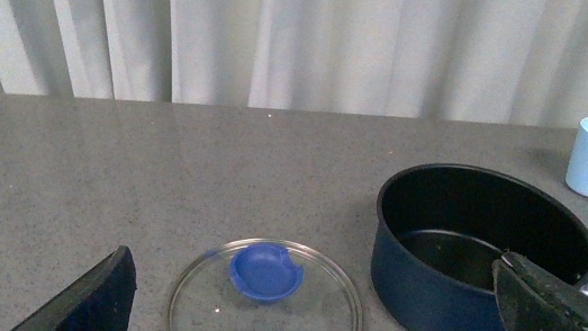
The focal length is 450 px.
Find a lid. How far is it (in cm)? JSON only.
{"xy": [263, 321], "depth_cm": 37.9}
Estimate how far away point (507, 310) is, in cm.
9.5
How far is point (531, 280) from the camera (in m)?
0.087
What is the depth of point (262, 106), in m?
0.744
